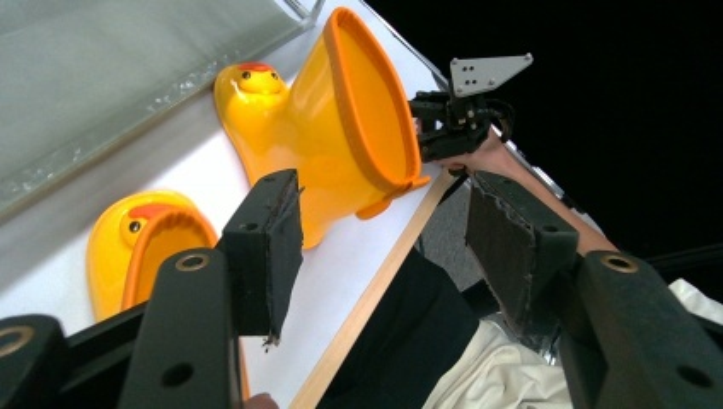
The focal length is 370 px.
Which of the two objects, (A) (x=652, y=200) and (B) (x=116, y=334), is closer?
(B) (x=116, y=334)

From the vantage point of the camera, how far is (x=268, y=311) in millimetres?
81

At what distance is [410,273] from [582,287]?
0.46 metres

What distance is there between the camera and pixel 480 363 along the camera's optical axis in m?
0.49

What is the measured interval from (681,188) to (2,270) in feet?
5.38

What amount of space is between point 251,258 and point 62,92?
0.36 meters

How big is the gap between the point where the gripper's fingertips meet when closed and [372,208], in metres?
0.16

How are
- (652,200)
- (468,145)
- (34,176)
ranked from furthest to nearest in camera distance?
(652,200) > (468,145) > (34,176)

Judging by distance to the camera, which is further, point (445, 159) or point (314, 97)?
point (445, 159)

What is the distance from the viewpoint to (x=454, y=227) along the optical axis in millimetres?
1424

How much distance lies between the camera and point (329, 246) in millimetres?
397

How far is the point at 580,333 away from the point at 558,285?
0.01 meters

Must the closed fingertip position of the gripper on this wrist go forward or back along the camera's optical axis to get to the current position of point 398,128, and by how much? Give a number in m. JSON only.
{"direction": "forward", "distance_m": 0.157}

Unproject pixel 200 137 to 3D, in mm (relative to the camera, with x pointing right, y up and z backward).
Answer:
(-163, 68, -372)

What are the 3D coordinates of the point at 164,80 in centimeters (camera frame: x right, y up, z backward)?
(-20.0, 12.6, -37.3)

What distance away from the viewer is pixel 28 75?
316mm

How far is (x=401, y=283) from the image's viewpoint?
19.92 inches

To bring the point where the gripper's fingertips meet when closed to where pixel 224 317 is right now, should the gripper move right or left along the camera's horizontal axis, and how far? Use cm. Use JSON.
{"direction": "left", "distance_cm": 2.7}

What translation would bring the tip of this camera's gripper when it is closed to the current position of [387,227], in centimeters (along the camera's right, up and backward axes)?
(2.7, -3.2, -33.5)

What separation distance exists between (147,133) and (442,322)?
42.1 centimetres

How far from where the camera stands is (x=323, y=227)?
1.063 ft

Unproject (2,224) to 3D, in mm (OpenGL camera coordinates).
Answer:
(-269, -14, -275)

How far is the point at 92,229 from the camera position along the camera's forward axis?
0.29 meters

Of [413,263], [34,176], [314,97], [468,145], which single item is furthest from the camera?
[413,263]

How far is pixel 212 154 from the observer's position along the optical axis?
37.1cm

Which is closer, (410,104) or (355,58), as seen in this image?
(355,58)

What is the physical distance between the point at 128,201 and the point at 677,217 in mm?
1639
